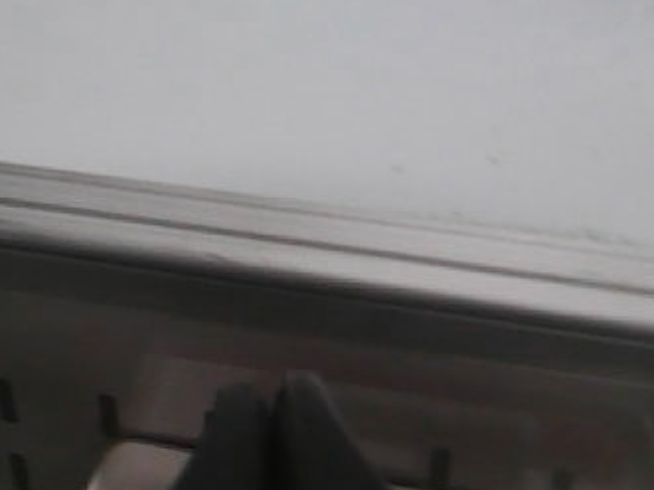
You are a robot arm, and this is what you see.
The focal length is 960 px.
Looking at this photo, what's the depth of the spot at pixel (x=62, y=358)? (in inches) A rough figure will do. The spot at pixel (x=62, y=358) sits about 13 in away.
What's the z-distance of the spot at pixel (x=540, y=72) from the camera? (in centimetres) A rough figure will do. I'd estimate 23 cm.
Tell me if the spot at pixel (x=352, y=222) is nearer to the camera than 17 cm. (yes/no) No
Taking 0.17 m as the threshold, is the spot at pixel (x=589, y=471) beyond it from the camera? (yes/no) Yes
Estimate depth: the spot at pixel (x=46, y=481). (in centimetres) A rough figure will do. Depth: 38 cm.
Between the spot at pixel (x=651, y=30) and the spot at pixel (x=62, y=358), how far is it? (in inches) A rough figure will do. They're about 8 in apart.
